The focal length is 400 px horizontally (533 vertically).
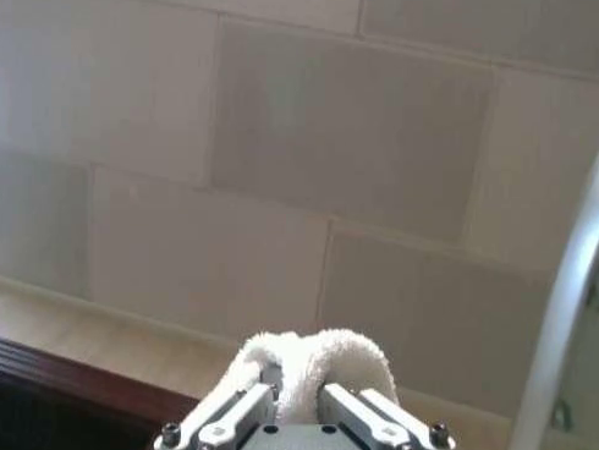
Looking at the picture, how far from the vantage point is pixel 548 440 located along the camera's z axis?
0.582 metres

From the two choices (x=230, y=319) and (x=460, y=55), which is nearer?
(x=460, y=55)

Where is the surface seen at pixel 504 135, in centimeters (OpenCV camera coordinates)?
(42.6, -14.0, 87.4)

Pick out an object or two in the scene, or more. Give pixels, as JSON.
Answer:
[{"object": "towel", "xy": [303, 365]}]

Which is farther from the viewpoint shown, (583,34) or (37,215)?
(37,215)

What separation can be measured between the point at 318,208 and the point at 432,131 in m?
0.273

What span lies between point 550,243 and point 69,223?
1.144 metres

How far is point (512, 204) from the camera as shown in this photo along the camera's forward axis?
2.928ft

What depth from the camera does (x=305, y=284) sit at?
962mm

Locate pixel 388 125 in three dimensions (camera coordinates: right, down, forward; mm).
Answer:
(190, -162, 892)

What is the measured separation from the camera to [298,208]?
0.936 meters

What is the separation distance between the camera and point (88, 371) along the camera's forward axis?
0.790 meters

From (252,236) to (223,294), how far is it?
0.450 feet

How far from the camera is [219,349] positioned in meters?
0.989

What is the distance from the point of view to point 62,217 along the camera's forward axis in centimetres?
99.4

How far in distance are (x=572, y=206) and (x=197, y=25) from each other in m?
0.863

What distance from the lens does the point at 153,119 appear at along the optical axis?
3.071ft
